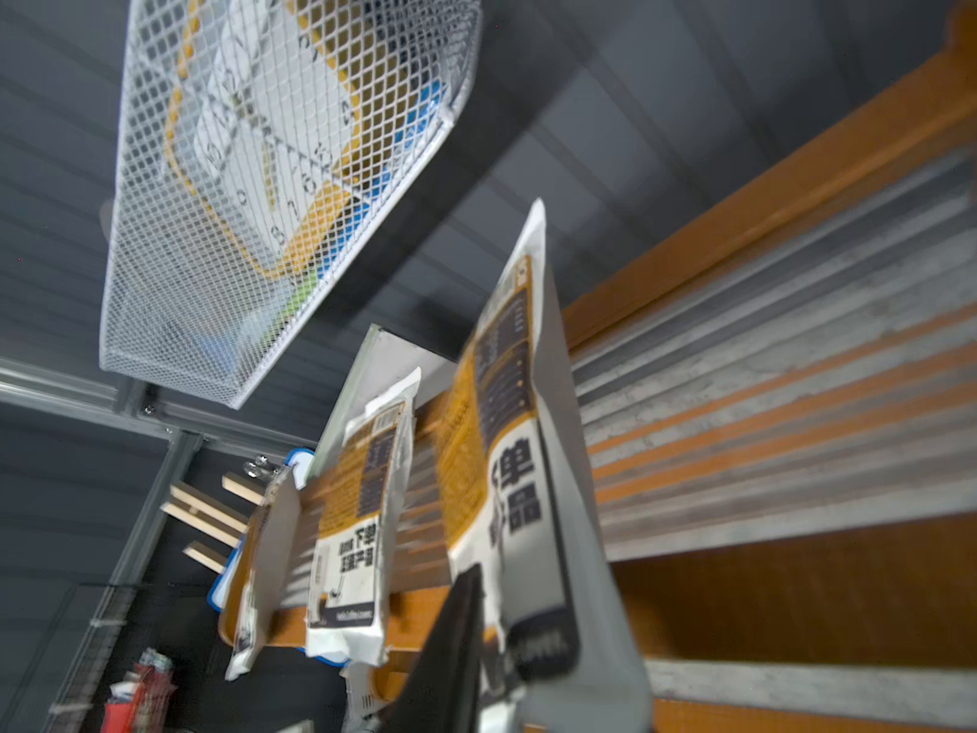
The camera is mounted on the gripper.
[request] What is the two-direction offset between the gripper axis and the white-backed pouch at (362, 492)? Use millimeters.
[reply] It's 78 millimeters to the left and 57 millimeters down in the gripper's frame.
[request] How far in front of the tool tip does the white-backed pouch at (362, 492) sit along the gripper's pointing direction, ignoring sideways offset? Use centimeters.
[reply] 9.1 centimeters forward.
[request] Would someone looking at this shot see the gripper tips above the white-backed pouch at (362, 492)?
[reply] No.
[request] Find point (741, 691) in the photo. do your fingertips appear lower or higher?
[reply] In the photo, the fingertips appear higher than point (741, 691).
